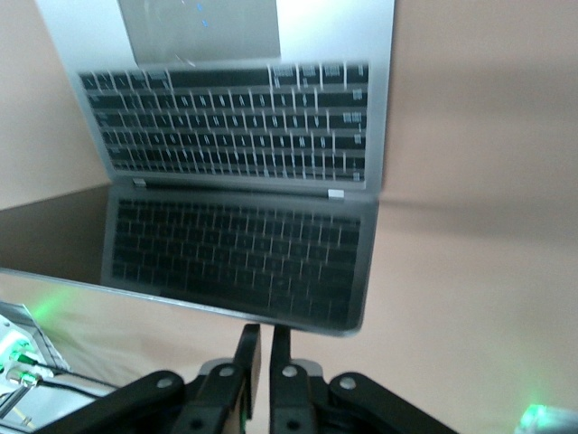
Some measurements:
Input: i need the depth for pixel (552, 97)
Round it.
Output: around 25cm
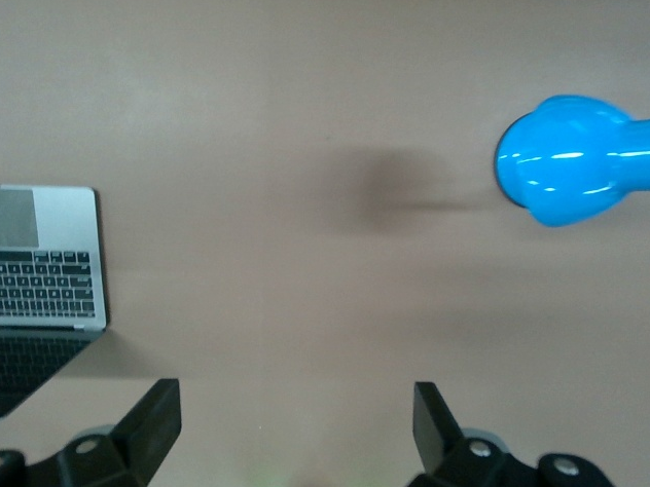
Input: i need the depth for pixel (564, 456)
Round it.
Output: around 10cm
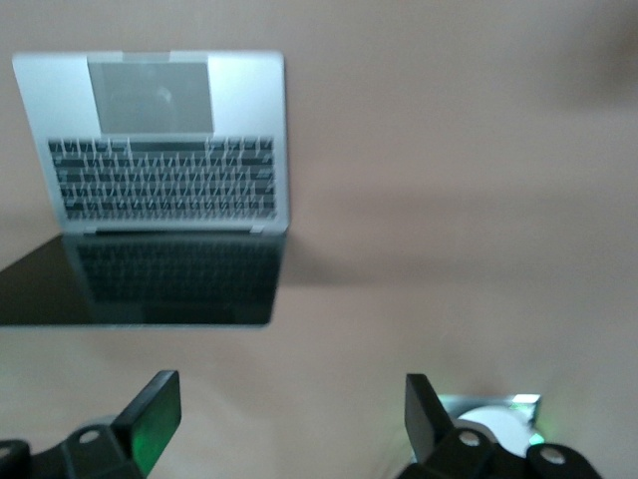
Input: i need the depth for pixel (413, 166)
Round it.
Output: around 48cm
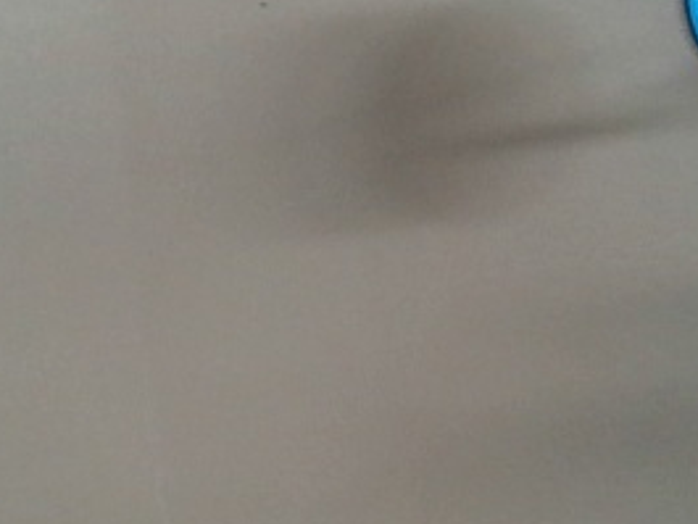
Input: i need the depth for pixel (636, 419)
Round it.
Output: around 63cm
